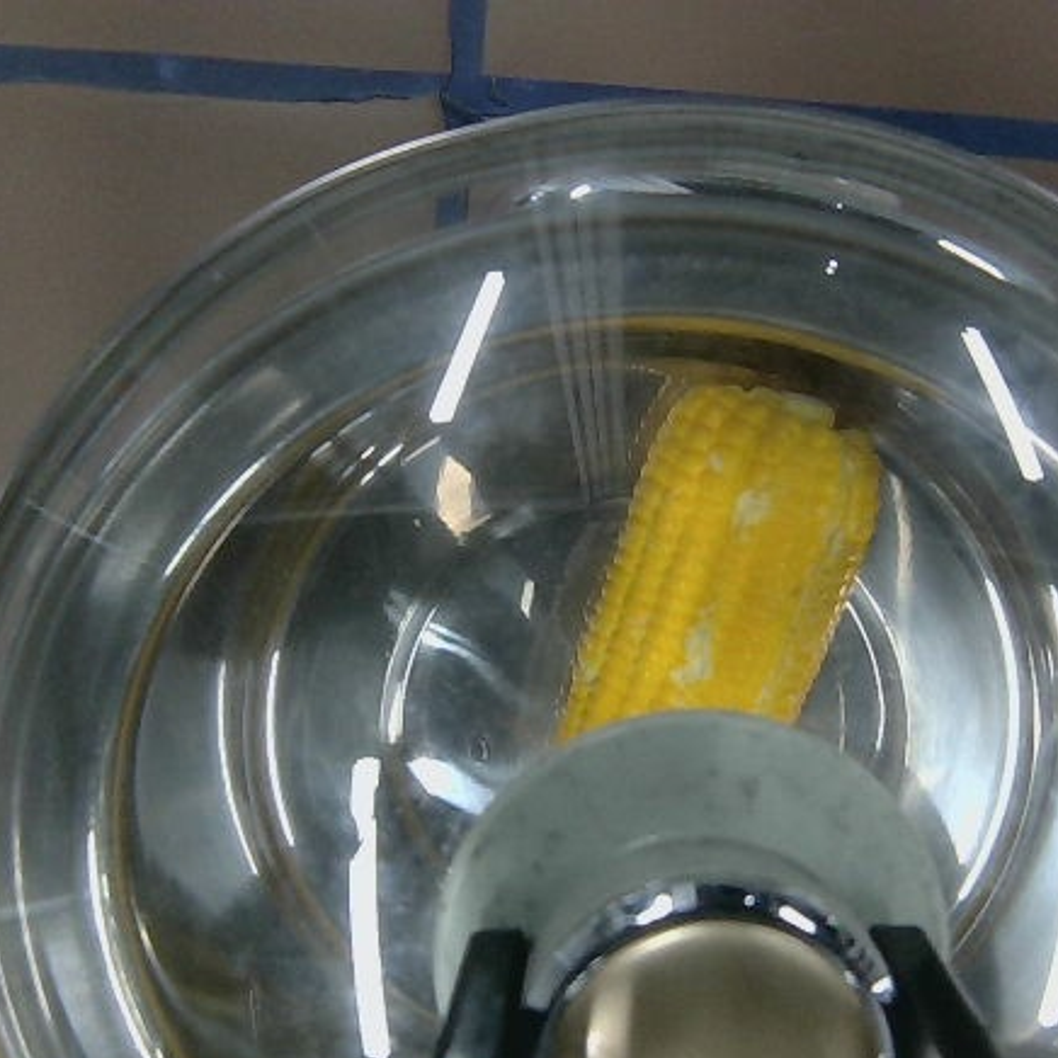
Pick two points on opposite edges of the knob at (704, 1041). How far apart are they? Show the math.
True size ≈ 3.9 cm
Endpoints: (552, 1041), (886, 1041)
Apparent size = 886 - 552 = 334 px
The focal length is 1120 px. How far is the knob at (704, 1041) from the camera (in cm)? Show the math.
Distance = focal length · true size / apparent size = 1120 · 3.9 / 334 = 13.1 cm
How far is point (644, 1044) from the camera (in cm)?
12.8
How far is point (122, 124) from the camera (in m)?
0.298
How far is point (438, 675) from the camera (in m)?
0.279
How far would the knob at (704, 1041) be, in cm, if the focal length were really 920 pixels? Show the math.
Distance = focal length · true size / apparent size = 920 · 3.9 / 334 = 10.7 cm
